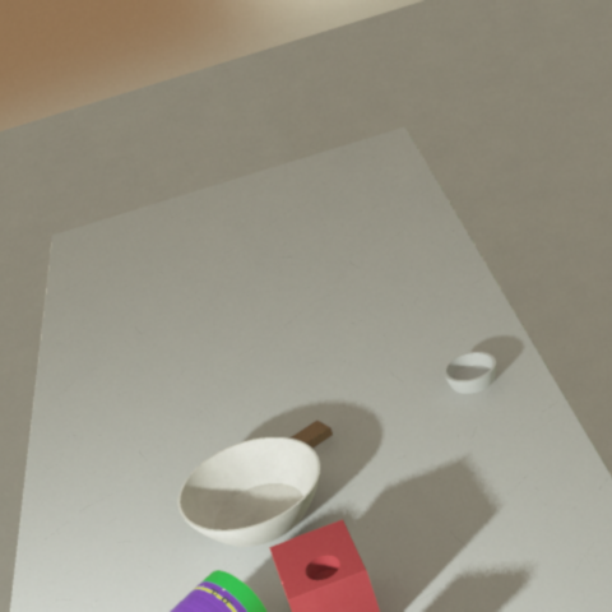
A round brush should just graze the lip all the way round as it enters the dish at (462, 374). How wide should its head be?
around 48 mm
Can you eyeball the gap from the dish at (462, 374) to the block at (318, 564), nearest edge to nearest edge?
around 267 mm
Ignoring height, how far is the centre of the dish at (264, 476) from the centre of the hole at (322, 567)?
around 191 mm
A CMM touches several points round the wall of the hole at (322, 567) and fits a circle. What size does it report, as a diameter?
around 29 mm
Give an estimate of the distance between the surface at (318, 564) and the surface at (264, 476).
around 227 mm
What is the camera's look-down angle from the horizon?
around 28 deg
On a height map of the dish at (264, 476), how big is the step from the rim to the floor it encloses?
around 37 mm
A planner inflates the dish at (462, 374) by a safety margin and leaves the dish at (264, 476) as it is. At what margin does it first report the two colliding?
around 172 mm
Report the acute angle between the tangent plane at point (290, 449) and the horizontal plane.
around 66 deg
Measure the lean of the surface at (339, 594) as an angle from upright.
around 0 deg
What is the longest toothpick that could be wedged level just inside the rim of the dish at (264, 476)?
around 135 mm
